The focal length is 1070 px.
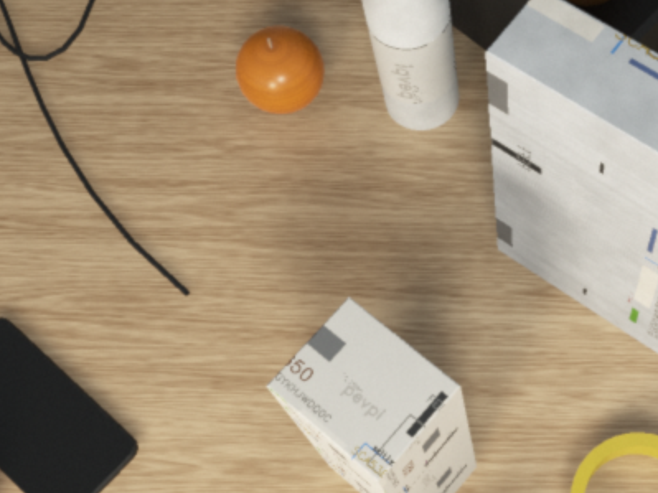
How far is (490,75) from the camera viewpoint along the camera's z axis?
1.911 ft

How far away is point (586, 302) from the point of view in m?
0.766

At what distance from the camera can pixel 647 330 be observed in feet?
2.389

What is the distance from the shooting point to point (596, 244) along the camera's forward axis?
2.196ft

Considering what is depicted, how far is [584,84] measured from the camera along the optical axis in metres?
0.547

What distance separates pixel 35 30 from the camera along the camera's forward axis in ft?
3.136
